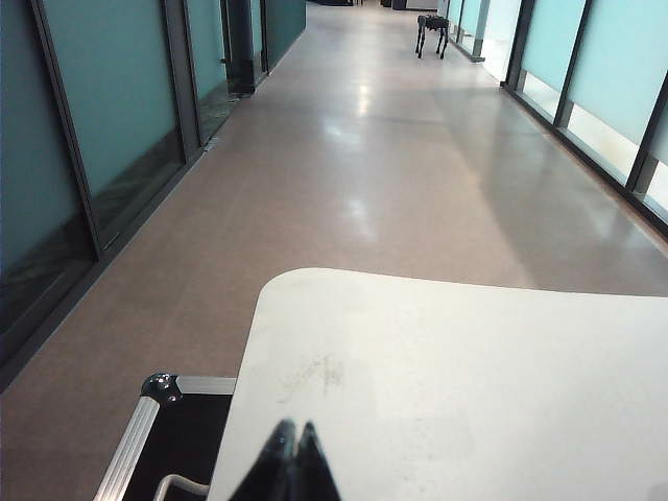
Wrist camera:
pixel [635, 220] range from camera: 2.1 m
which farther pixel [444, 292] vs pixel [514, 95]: pixel [514, 95]
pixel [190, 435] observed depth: 0.5 m
